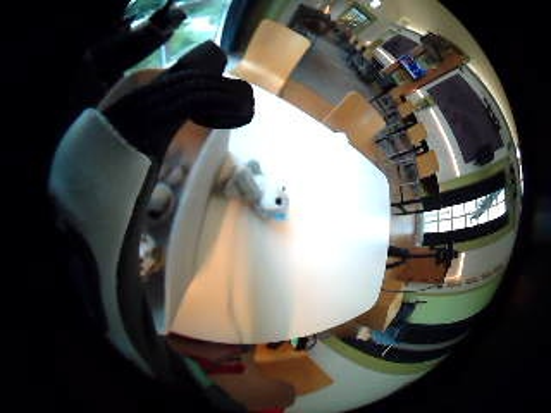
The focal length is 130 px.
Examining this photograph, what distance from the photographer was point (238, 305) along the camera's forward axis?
0.818ft

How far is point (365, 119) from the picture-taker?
674 mm

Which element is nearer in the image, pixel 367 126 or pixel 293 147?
pixel 293 147

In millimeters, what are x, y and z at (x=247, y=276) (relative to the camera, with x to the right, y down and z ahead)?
(-78, 185, 275)

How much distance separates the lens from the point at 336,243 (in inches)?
15.76

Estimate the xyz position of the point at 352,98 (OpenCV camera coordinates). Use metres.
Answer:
(0.436, -0.602, 0.588)

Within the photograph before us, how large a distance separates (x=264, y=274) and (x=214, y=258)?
12.7 centimetres

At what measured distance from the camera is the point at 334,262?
386 mm

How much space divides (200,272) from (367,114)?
110.5 centimetres

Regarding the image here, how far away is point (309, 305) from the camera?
32.2 centimetres

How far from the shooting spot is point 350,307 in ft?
1.23

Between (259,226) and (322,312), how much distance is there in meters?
0.37

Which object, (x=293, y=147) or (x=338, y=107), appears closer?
(x=293, y=147)

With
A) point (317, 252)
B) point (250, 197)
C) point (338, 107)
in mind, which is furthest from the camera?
point (338, 107)

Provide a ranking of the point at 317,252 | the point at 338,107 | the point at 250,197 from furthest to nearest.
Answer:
the point at 338,107
the point at 317,252
the point at 250,197

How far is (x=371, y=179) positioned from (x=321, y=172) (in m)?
0.34

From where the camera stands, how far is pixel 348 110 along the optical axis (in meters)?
0.66

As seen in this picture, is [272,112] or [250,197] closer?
[250,197]

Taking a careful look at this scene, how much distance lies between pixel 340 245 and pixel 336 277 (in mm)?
116

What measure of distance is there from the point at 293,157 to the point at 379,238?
550mm

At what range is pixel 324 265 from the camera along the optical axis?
36.7 cm

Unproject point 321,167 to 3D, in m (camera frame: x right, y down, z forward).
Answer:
(0.140, -0.105, 0.423)

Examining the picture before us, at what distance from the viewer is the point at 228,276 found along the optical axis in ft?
0.84
